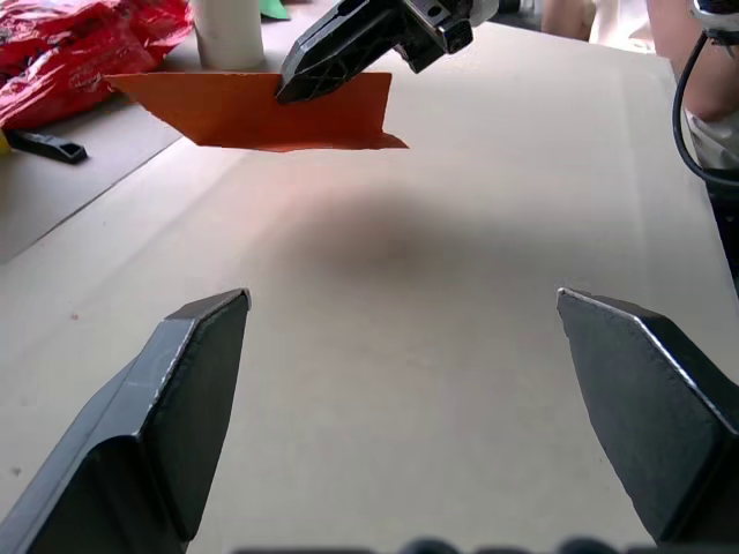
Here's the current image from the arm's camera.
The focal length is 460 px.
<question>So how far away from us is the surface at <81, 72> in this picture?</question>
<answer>It's 36.1 cm away.</answer>
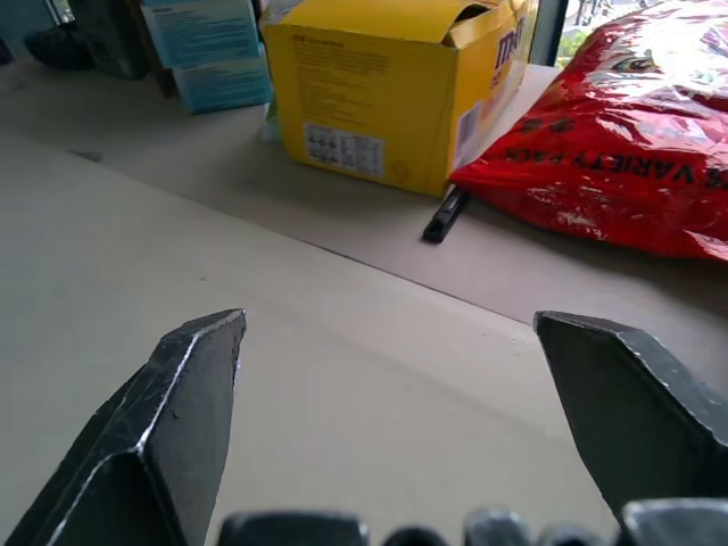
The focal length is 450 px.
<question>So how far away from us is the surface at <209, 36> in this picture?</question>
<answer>It's 40.1 cm away.</answer>
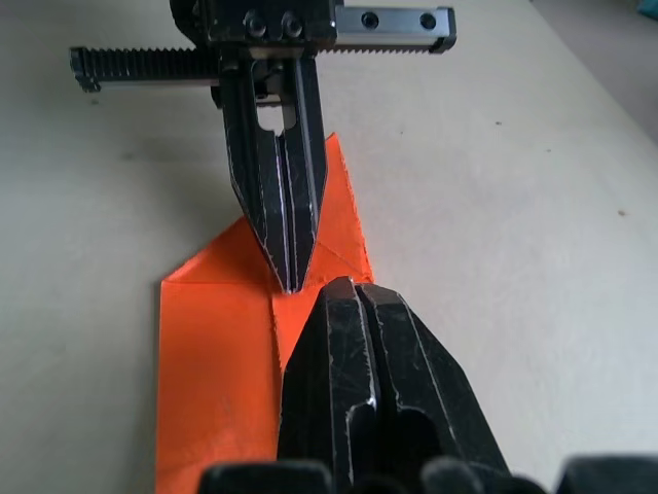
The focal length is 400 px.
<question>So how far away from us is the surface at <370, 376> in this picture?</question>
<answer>It's 6.2 cm away.</answer>
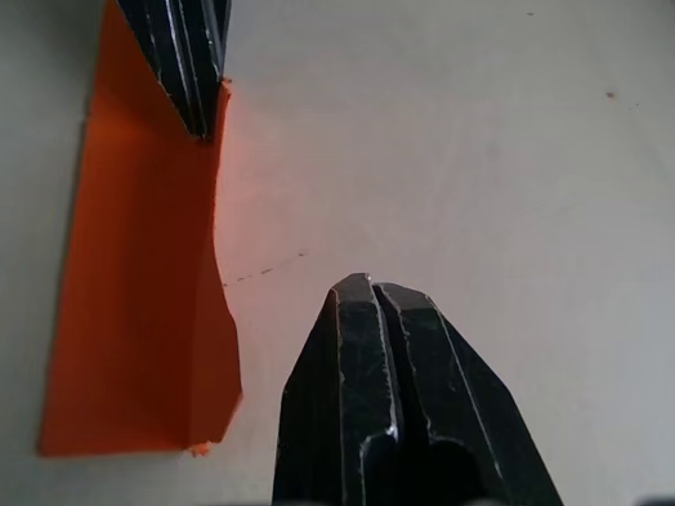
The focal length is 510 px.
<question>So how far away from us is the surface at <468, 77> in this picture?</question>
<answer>It's 18.4 cm away.</answer>
